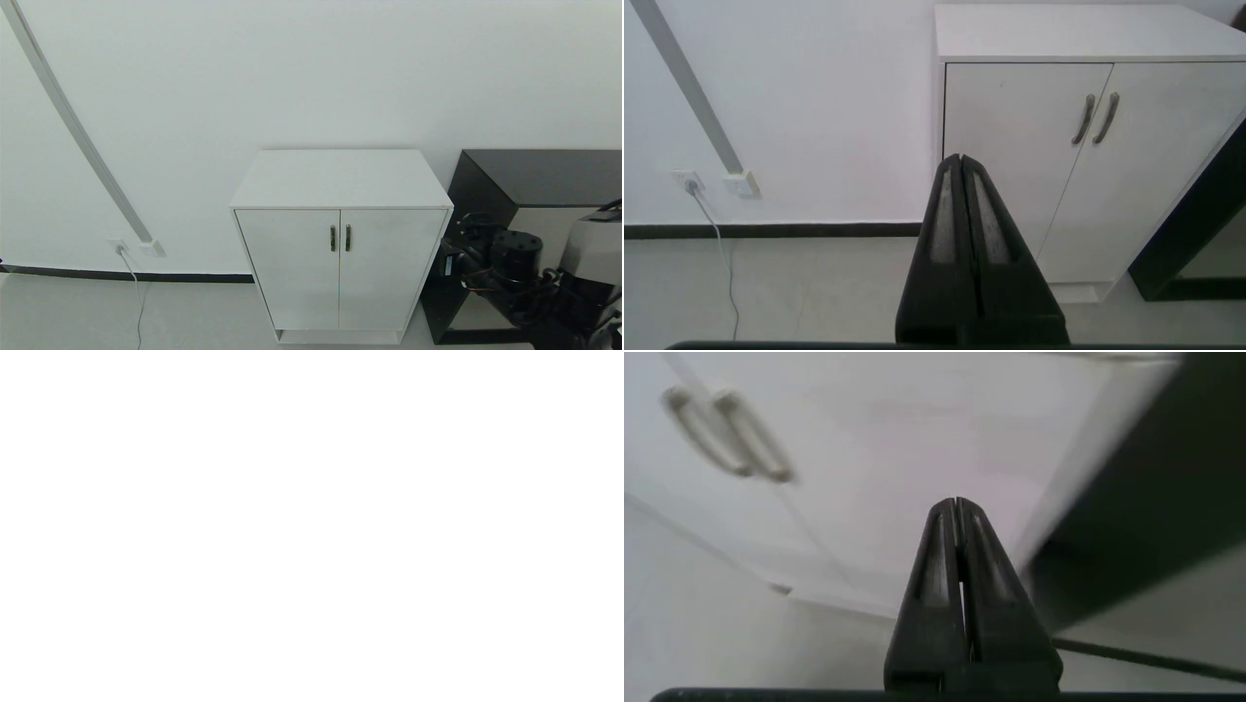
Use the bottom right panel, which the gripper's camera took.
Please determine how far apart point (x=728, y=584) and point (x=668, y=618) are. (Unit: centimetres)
Approximately 16.8 centimetres
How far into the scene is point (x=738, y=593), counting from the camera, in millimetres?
Approximately 883 millimetres
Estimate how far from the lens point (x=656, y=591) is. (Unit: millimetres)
Approximately 899 millimetres
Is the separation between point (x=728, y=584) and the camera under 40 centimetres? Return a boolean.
False
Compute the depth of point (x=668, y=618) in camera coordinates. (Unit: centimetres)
Approximately 85.9 centimetres
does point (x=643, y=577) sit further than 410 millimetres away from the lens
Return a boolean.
True
